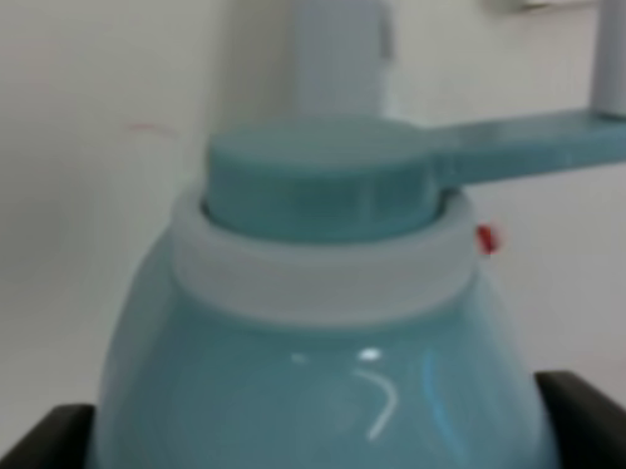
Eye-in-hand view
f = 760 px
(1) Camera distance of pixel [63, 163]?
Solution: 39 centimetres
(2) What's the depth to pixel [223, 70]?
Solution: 37 centimetres
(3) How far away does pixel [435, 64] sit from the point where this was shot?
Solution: 35 centimetres
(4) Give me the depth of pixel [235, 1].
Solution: 37 centimetres
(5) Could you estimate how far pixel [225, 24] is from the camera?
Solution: 37 centimetres
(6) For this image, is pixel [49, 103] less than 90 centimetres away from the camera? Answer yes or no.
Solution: Yes
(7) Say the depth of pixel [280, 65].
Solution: 37 centimetres
